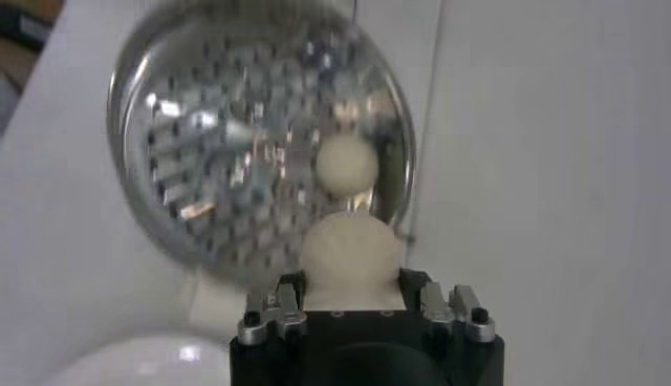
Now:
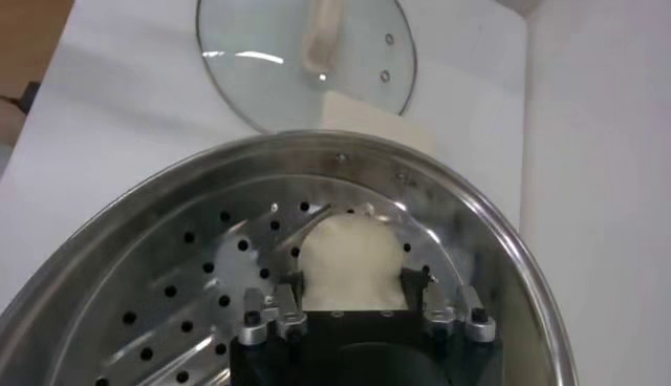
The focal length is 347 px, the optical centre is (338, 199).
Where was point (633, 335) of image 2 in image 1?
[477, 186]
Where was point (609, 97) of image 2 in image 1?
[482, 44]
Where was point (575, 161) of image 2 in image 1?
[459, 88]
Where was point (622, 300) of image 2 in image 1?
[474, 168]
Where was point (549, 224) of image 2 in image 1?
[441, 132]
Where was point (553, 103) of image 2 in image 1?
[451, 51]
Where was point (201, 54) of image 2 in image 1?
out of view
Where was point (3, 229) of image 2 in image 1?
[53, 64]
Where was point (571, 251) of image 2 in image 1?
[452, 146]
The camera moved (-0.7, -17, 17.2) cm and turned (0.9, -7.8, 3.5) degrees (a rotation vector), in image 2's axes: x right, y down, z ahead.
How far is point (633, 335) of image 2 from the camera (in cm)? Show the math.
Match in image 1: (477, 186)
Lens distortion: small
With the camera's turn undone = (477, 186) rotated by (-0.9, 7.8, -3.5) degrees = (534, 180)
Parallax in y = 180 − 335 = -155 px
Pixels from centre = 180 − 199 = -19 px
Depth = (focal length × move down − pixels from centre × move ahead) ÷ parallax = (347 × (-17) − (-19) × 17.2) ÷ (-155) = (-5899 − (-326.8)) ÷ (-155) = -5572.2 ÷ (-155) = 35.9 cm
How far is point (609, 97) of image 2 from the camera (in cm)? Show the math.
Match in image 1: (482, 44)
Lens distortion: small
With the camera's turn undone = (482, 44) rotated by (-0.9, 7.8, -3.5) degrees = (529, 30)
Parallax in x = 529 − 609 = -80 px
Pixels from centre = 529 − 338 = 191 px
Depth = (focal length × move right − pixels from centre × move ahead) ÷ parallax = (347 × (-0.7) − 191 × 17.2) ÷ (-80) = (-242.9 − 3285.2) ÷ (-80) = -3528.1 ÷ (-80) = 44.1 cm
